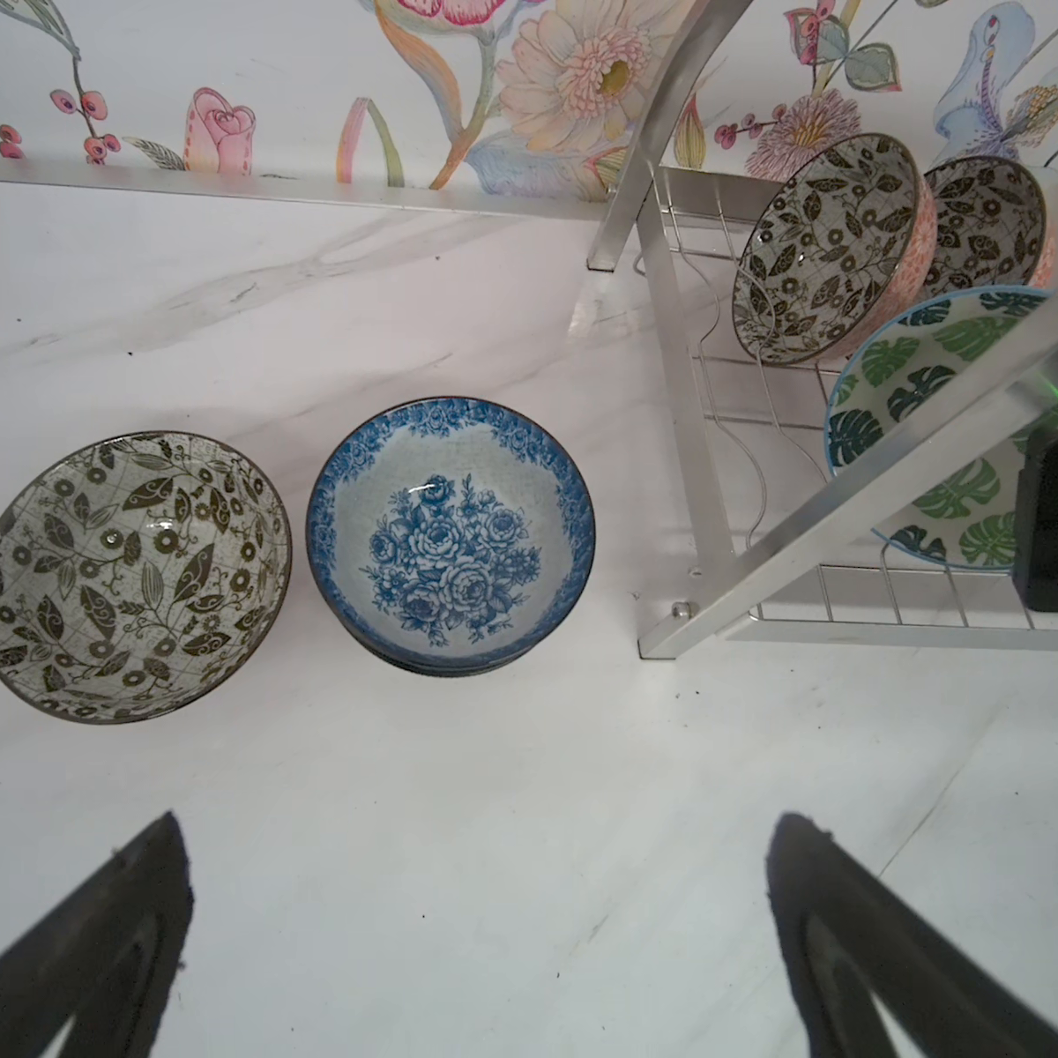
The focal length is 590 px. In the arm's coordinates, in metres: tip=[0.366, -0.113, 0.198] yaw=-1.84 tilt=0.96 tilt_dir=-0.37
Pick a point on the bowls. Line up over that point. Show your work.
Bowls: at (449, 536)
Going straight down, the gripper lands at: (417, 850)
Gap right in the image ~ 0.007 m
Gap up in the image ~ 0.128 m
Image right, in the arm's axes = (cos(yaw), sin(yaw)) = (cos(-1.84), sin(-1.84)) = (-0.266, -0.964)
Image up, in the arm's axes = (-sin(yaw), cos(yaw)) = (0.964, -0.266)
Move = gap right * image right + gap up * image up = 0.007 * (-0.266, -0.964) + 0.128 * (0.964, -0.266) = (0.122, -0.041) m
Goal = tip + move = (0.366, -0.113) + (0.122, -0.041) = (0.488, -0.154) m
Length of the move = sqrt(0.122**2 + (-0.041)**2) = 0.129 m
Lined up already (within 0.02 m)? 0.129 >= 0.02, so no
